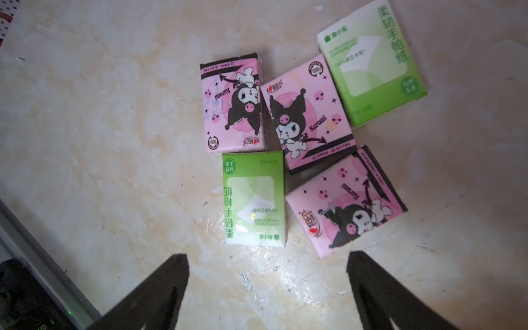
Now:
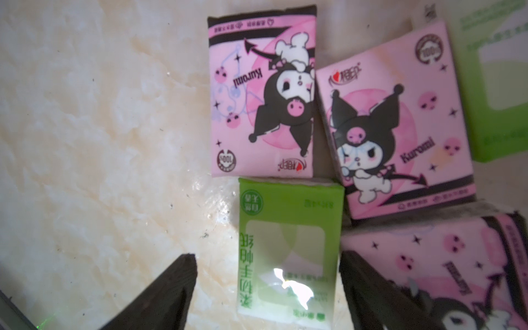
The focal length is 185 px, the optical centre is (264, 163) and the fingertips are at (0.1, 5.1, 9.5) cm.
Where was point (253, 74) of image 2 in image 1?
[225, 91]
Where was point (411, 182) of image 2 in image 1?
[317, 142]
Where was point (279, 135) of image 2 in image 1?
[242, 124]
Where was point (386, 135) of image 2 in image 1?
[300, 117]
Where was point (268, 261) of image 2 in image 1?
[241, 202]
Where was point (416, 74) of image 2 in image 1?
[311, 82]
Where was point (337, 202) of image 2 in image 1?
[278, 159]
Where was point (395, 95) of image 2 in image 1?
[301, 94]
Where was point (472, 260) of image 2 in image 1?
[353, 177]
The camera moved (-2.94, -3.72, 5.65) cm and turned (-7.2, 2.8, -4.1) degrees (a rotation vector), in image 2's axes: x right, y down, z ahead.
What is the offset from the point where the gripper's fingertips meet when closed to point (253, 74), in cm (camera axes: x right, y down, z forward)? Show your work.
Match in image 1: (225, 91)
Lens distortion: small
Without the rotation = (225, 91) rotated by (7.2, -2.8, 4.1) degrees = (219, 58)
Disparity in x = 219 - 253 = -34 px
Pixels from centre = 219 - 264 = -45 px
Depth = (focal length · move right - pixels from centre · move ahead) / disparity = (185 · (-2.94) - (-45) · 5.65) / (-34) = (-543.9 - (-254.25)) / (-34) = -289.65 / (-34) = 8.5 cm
Right of the camera ≈ -0.5 cm
Down from the camera ≈ -3.8 cm
Offset = (right, down, depth) - fingertips = (-0.5, -3.8, 8.5) - (0.1, 5.1, 9.5) = (-0.6, -8.9, -1.0) cm
Would closing now pinch that exact spot? no
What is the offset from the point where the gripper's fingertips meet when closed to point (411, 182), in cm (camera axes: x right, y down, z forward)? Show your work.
Match in image 1: (317, 142)
Lens distortion: small
Without the rotation = (317, 142) rotated by (7.2, -2.8, 4.1) degrees = (311, 122)
Disparity in x = 311 - 411 = -100 px
Pixels from centre = 311 - 264 = 47 px
Depth = (focal length · move right - pixels from centre · move ahead) / disparity = (185 · (-2.94) - 47 · 5.65) / (-100) = (-543.9 - 265.55) / (-100) = -809.45 / (-100) = 8.1 cm
Right of the camera = (x - centre x) · depth / focal length = (411 - 264) · 8.1 / 185 = 6.4 cm
Down from the camera = (y - centre y) · depth / focal length = (182 - 163) · 8.1 / 185 = 0.8 cm
Offset = (right, down, depth) - fingertips = (6.4, 0.8, 8.1) - (0.1, 5.1, 9.5) = (6.3, -4.3, -1.4) cm
Would closing now pinch that exact spot? no
